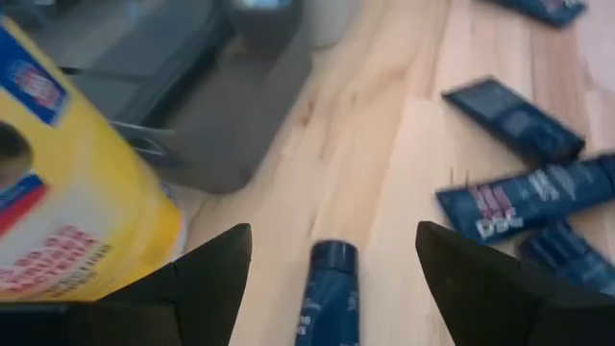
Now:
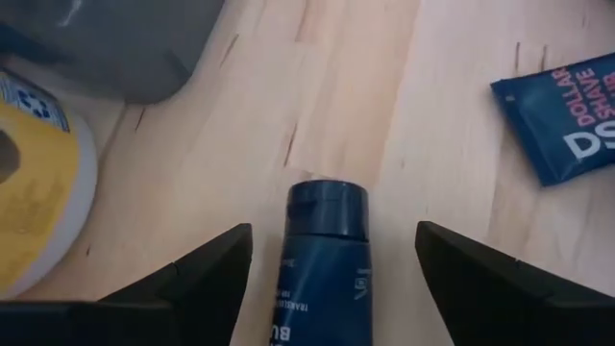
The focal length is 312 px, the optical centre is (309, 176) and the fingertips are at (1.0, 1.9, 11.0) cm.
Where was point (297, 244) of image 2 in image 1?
[316, 273]
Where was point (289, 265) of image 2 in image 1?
[311, 285]
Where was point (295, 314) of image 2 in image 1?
[313, 310]
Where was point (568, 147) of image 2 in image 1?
[477, 229]
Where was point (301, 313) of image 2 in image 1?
[316, 310]
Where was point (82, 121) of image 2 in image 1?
[182, 204]
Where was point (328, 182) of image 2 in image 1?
[335, 242]
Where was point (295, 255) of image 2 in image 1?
[315, 279]
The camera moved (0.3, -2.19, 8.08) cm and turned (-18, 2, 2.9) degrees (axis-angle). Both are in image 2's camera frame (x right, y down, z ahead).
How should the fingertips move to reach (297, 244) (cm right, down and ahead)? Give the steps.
Same point in image 1: (316, 273)
Lens distortion: small
Corrected for the turn = (316, 273) rotated by (18, -2, -2.9) degrees = (307, 172)
Disparity in y = 172 - 244 = -72 px
Pixels from centre = 172 - 176 = -4 px
Depth = (focal length · move down - pixels from centre · move ahead) / disparity = (312 · (-2.19) - (-4) · 8.08) / (-72) = (-683.28 - (-32.32)) / (-72) = -650.96 / (-72) = 9.0 cm
Right of the camera = (x - centre x) · depth / focal length = (297 - 309) · 9.0 / 312 = -0.3 cm
Down from the camera = (y - centre y) · depth / focal length = (244 - 176) · 9.0 / 312 = 2.0 cm
From the fingertips = (right, down, depth) - fingertips = (-0.3, 2.0, 9.0) - (1.0, 1.9, 11.0) = (-1.3, 0.1, -2.0) cm
Between the fingers? yes
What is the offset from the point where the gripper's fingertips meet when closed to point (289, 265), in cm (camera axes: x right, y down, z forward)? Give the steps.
Same point in image 1: (311, 285)
Lens distortion: small
Corrected for the turn = (311, 285) rotated by (18, -2, -2.9) degrees = (303, 183)
Disparity in y = 183 - 265 = -82 px
Pixels from centre = 183 - 176 = 7 px
Depth = (focal length · move down - pixels from centre · move ahead) / disparity = (312 · (-2.19) - 7 · 8.08) / (-82) = (-683.28 - 56.56) / (-82) = -739.84 / (-82) = 9.0 cm
Right of the camera = (x - centre x) · depth / focal length = (289 - 309) · 9.0 / 312 = -0.6 cm
Down from the camera = (y - centre y) · depth / focal length = (265 - 176) · 9.0 / 312 = 2.6 cm
From the fingertips = (right, down, depth) - fingertips = (-0.6, 2.6, 9.0) - (1.0, 1.9, 11.0) = (-1.6, 0.7, -2.0) cm
Between the fingers? yes
